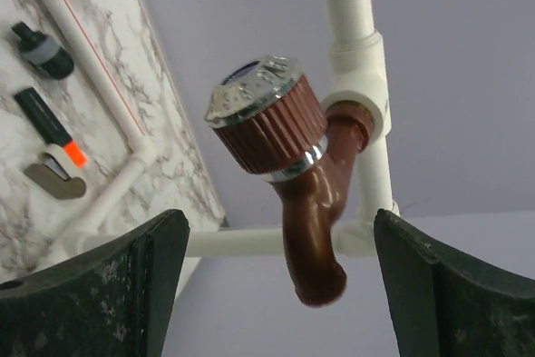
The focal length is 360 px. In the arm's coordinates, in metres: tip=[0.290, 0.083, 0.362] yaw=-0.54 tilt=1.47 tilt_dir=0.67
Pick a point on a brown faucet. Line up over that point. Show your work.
Brown faucet: pixel (278, 141)
Where the gripper would land: (279, 217)
Gap right in the picture ≈ -0.040 m
Gap up in the picture ≈ 0.016 m
Picture right, in the arm's axes = (cos(yaw), sin(yaw)) = (cos(-0.54), sin(-0.54)) = (0.858, -0.514)
Picture up, in the arm's axes = (-sin(yaw), cos(yaw)) = (0.514, 0.858)
Move = gap right * picture right + gap up * picture up = -0.040 * (0.858, -0.514) + 0.016 * (0.514, 0.858) = (-0.026, 0.034) m
New position = tip + move = (0.290, 0.083) + (-0.026, 0.034) = (0.264, 0.117) m
Length of the move = sqrt((-0.026)^2 + 0.034^2) = 0.043 m
Lined up before the move (within 0.02 m)? 0.043 >= 0.02, so no
